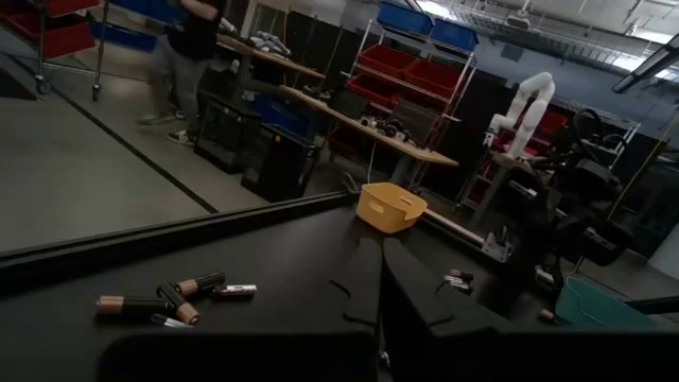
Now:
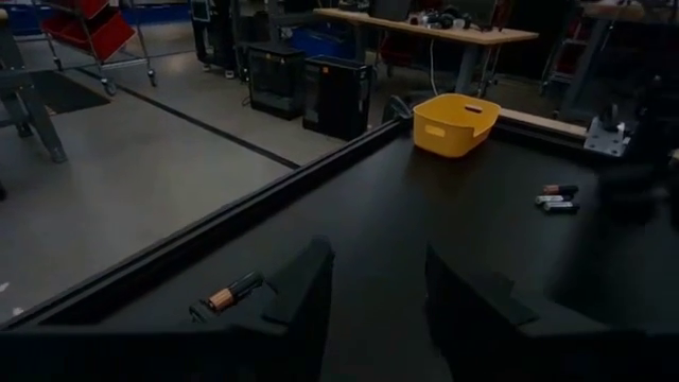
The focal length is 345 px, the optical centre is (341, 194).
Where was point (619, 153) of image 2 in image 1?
[503, 260]
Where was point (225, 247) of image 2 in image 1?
[190, 250]
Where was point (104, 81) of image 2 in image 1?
[39, 78]
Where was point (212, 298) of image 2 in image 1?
[181, 284]
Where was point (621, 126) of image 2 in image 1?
[507, 243]
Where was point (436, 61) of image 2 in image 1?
[375, 160]
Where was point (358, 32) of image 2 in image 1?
[313, 116]
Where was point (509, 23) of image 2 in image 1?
[438, 149]
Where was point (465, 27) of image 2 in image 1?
[404, 140]
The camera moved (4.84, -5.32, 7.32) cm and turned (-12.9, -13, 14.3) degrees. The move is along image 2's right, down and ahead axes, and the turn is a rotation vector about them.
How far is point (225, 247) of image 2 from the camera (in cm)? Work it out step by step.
Match in image 1: (190, 250)
Lens distortion: small
With the camera's turn undone = (190, 250) rotated by (12.9, 13, -14.3) degrees = (285, 194)
Disparity in x = 285 - 225 = 60 px
Pixels from centre = 285 - 341 = -56 px
Depth = (focal length × move right - pixels from centre × move ahead) / disparity = (345 × 4.84 - (-56) × 7.32) / 60 = (1669.8 - (-409.92)) / 60 = 2079.72 / 60 = 34.7 cm
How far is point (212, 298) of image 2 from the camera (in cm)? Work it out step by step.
Match in image 1: (181, 284)
Lens distortion: small
With the camera's turn undone = (181, 284) rotated by (12.9, 13, -14.3) degrees = (287, 225)
Disparity in x = 287 - 212 = 75 px
Pixels from centre = 287 - 341 = -54 px
Depth = (focal length × move right - pixels from centre × move ahead) / disparity = (345 × 4.84 - (-54) × 7.32) / 75 = (1669.8 - (-395.28)) / 75 = 2065.08 / 75 = 27.5 cm
